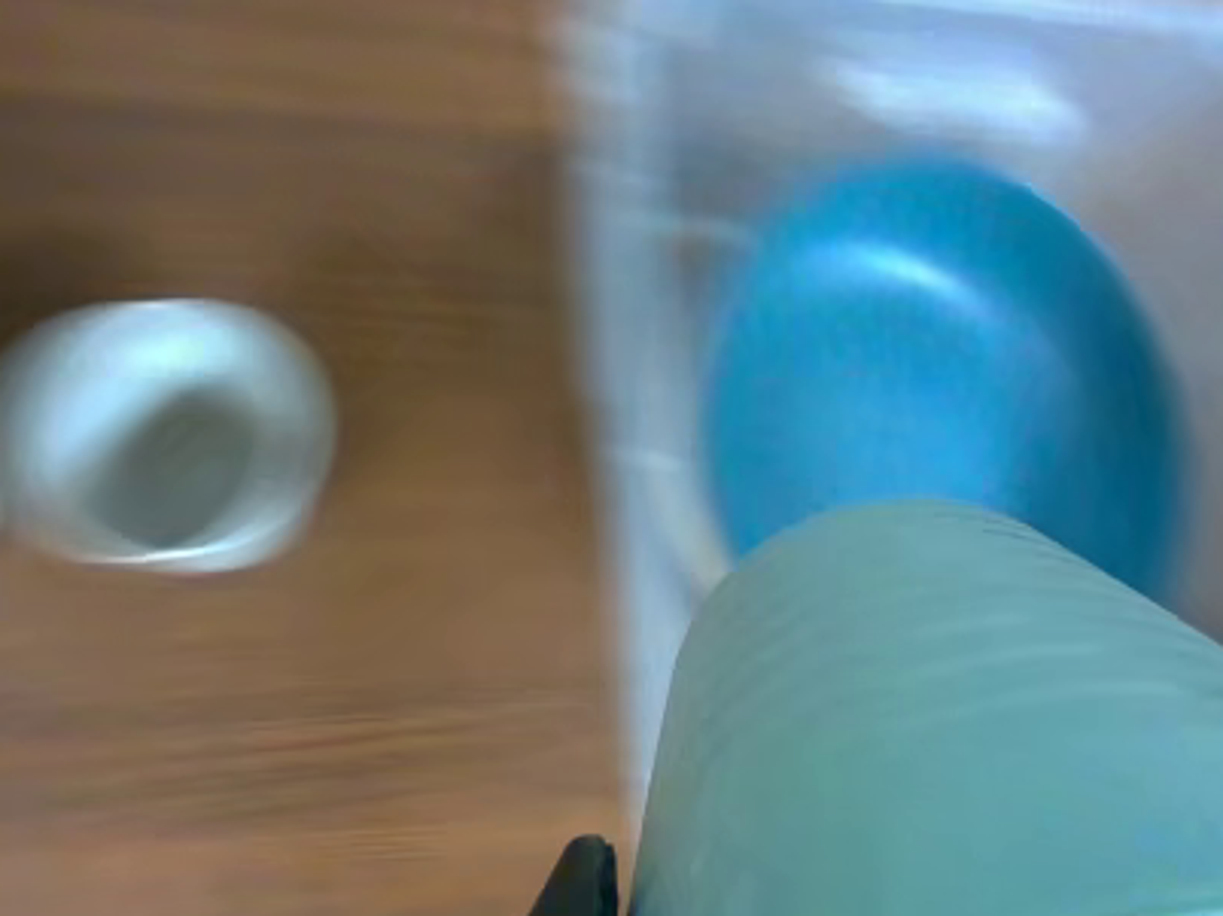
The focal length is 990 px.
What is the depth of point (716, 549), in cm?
39.5
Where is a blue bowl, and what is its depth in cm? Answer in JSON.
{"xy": [935, 369], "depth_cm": 40.2}
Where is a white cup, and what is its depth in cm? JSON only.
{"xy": [159, 415], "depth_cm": 33.7}
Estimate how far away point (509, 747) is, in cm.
36.2
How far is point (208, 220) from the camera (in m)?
0.38
